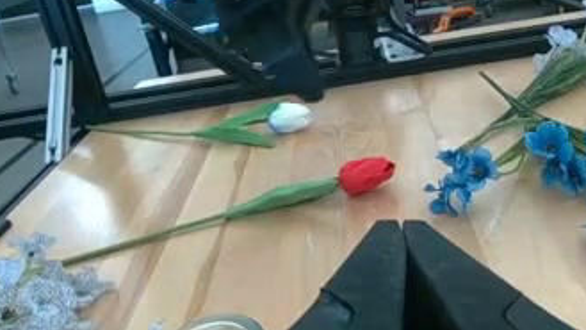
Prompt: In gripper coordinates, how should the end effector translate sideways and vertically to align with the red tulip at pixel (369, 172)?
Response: Right: 0.003 metres and down: 0.132 metres

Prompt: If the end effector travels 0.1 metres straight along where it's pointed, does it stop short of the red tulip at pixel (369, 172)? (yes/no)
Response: Yes

